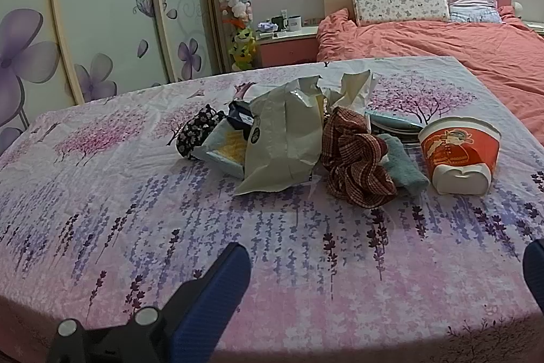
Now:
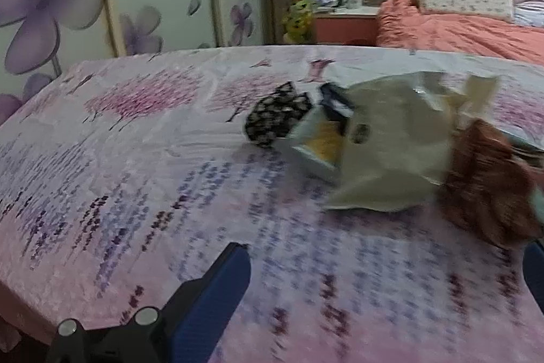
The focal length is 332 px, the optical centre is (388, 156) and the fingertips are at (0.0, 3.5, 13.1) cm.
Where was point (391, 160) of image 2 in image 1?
[275, 151]
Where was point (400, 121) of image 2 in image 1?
[281, 120]
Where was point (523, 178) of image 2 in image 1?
[370, 147]
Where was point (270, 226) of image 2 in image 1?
[194, 215]
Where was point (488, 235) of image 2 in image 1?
[353, 199]
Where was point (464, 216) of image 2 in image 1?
[337, 187]
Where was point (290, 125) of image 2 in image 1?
[205, 137]
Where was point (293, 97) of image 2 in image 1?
[210, 116]
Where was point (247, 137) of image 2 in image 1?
[180, 154]
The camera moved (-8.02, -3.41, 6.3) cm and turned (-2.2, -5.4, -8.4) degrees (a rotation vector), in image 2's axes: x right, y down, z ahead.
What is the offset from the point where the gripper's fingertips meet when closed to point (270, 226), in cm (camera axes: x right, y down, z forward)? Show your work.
In image 1: (194, 215)
Lens distortion: large, but it mostly cancels out here
Without the rotation = (194, 215) rotated by (2.2, 5.4, 8.4) degrees = (229, 174)
Disparity in y = 174 - 226 = -52 px
Pixels from centre = 174 - 156 = 18 px
Depth = (focal length · move down - pixels from centre · move ahead) / disparity = (332 · (-3.41) - 18 · 6.3) / (-52) = (-1132.12 - 113.4) / (-52) = -1245.52 / (-52) = 24.0 cm
Right of the camera ≈ -9.1 cm
Down from the camera ≈ 5.3 cm
From the fingertips = (right, down, depth) - fingertips = (-9.1, 5.3, 24.0) - (0.0, 3.5, 13.1) = (-9.1, 1.8, 10.9) cm
Between the fingers? no
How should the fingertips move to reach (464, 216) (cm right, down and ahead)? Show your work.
In image 1: (337, 187)
Lens distortion: small
Without the rotation = (337, 187) rotated by (2.2, 5.4, 8.4) degrees = (366, 169)
Disparity in x = 366 - 464 = -98 px
Pixels from centre = 366 - 388 = -22 px
Depth = (focal length · move right - pixels from centre · move ahead) / disparity = (332 · (-8.02) - (-22) · 6.3) / (-98) = (-2662.64 - (-138.6)) / (-98) = -2524.04 / (-98) = 25.8 cm
Right of the camera ≈ 6.1 cm
Down from the camera ≈ 4.8 cm
From the fingertips = (right, down, depth) - fingertips = (6.1, 4.8, 25.8) - (0.0, 3.5, 13.1) = (6.1, 1.3, 12.7) cm
Between the fingers? no
